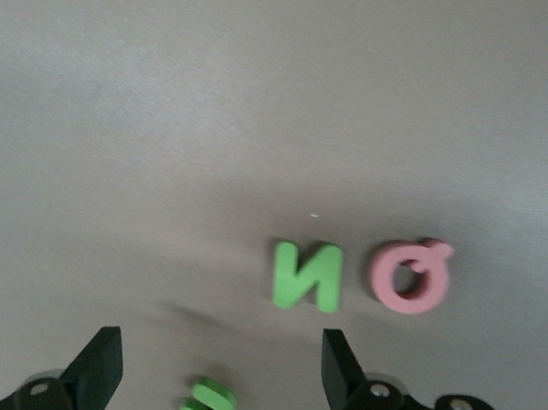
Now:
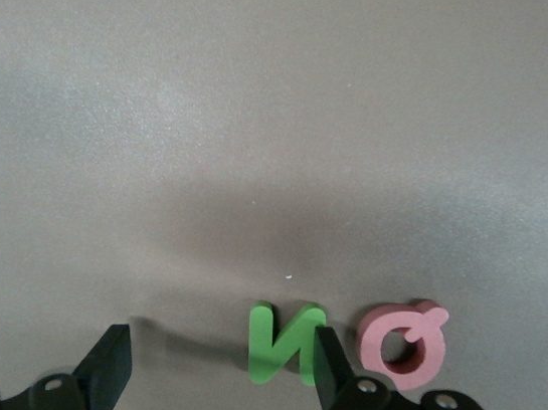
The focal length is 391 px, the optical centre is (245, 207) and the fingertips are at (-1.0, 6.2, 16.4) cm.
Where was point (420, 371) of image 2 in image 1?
[427, 299]
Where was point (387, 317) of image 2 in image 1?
[397, 250]
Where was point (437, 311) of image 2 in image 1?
[443, 246]
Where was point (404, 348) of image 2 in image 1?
[412, 278]
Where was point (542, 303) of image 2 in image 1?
[537, 246]
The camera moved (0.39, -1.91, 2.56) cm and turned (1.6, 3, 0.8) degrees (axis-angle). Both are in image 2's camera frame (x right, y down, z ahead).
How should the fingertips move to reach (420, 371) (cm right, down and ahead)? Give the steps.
In image 1: (427, 299)
Lens distortion: small
Without the rotation = (427, 299) rotated by (-1.6, -3, -0.8) degrees = (405, 306)
Disparity in y = 306 − 371 = -65 px
Pixels from centre = 306 − 207 = 99 px
Depth = (focal length × move down − pixels from centre × move ahead) / disparity = (391 × (-1.91) − 99 × 2.56) / (-65) = (-746.81 − 253.44) / (-65) = -1000.25 / (-65) = 15.4 cm
Right of the camera = (x − centre x) × depth / focal length = (420 − 245) × 15.4 / 391 = 6.9 cm
Down from the camera = (y − centre y) × depth / focal length = (371 − 207) × 15.4 / 391 = 6.5 cm
Offset = (right, down, depth) − fingertips = (6.9, 6.5, 15.4) − (-1.0, 6.2, 16.4) = (7.9, 0.3, -1.0) cm
Would closing now pinch that exact spot? no
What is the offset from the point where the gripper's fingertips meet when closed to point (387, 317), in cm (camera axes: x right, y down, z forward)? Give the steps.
In image 1: (397, 250)
Lens distortion: small
Without the rotation = (397, 250) rotated by (-1.6, -3, -0.8) degrees = (375, 258)
Disparity in y = 258 − 317 = -59 px
Pixels from centre = 258 − 207 = 51 px
Depth = (focal length × move down − pixels from centre × move ahead) / disparity = (391 × (-1.91) − 51 × 2.56) / (-59) = (-746.81 − 130.56) / (-59) = -877.37 / (-59) = 14.9 cm
Right of the camera = (x − centre x) × depth / focal length = (387 − 245) × 14.9 / 391 = 5.4 cm
Down from the camera = (y − centre y) × depth / focal length = (317 − 207) × 14.9 / 391 = 4.2 cm
Offset = (right, down, depth) − fingertips = (5.4, 4.2, 14.9) − (-1.0, 6.2, 16.4) = (6.4, -2.0, -1.5) cm
Would closing now pinch that exact spot? no
